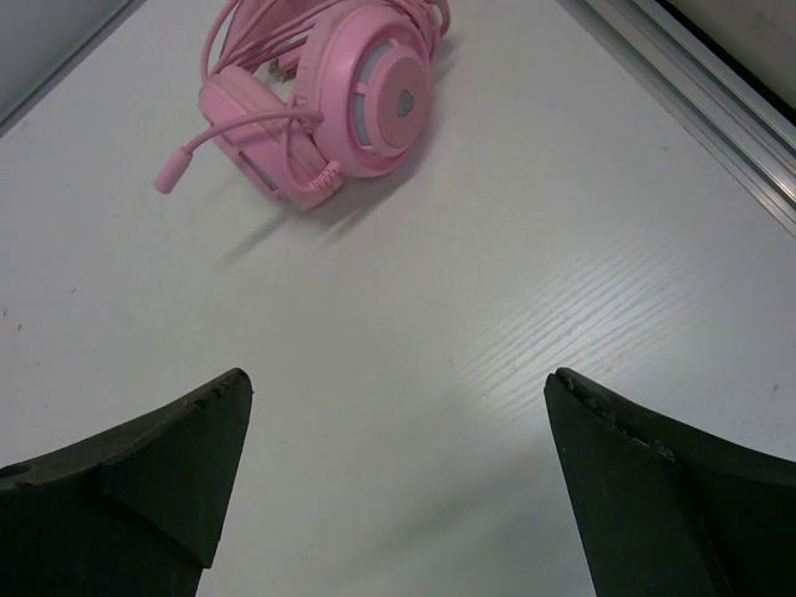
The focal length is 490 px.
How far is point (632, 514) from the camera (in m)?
0.093
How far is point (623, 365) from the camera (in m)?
0.283
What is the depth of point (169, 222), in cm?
41.3
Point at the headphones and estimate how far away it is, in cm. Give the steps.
Location: (352, 118)
Opposite edges: (203, 83), (429, 111)
Size in pixels = √((429 - 203)² + (111 - 83)²) = 228 px
Actual size ≈ 14.2 cm
Distance = focal length · actual size / size in pixels = 490 · 14.2 / 228 = 30.5 cm
